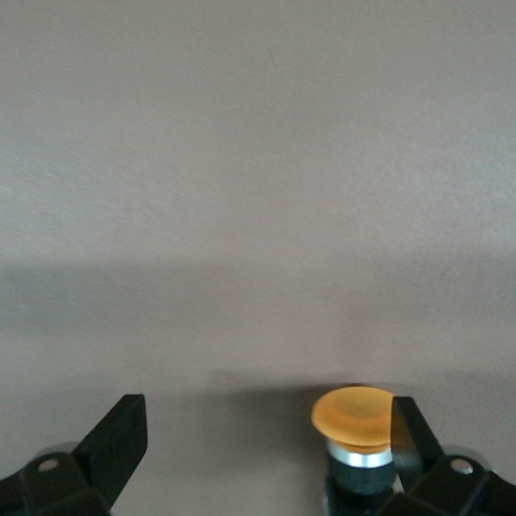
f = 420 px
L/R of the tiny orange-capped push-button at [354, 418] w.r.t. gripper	right
